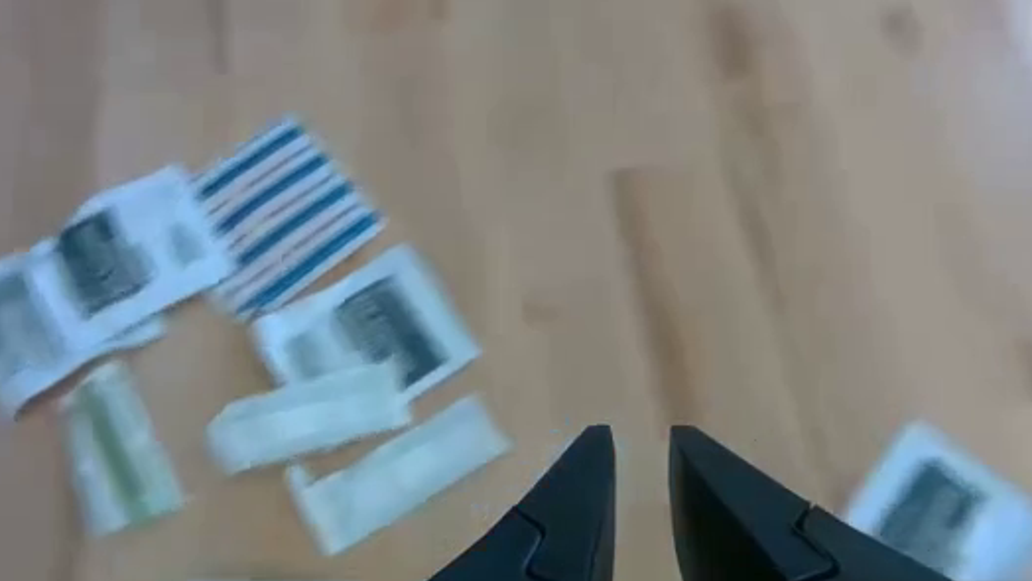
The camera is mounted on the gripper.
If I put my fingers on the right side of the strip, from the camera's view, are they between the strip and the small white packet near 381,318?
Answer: yes
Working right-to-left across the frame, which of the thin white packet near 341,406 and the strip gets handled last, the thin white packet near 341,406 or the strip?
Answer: the strip
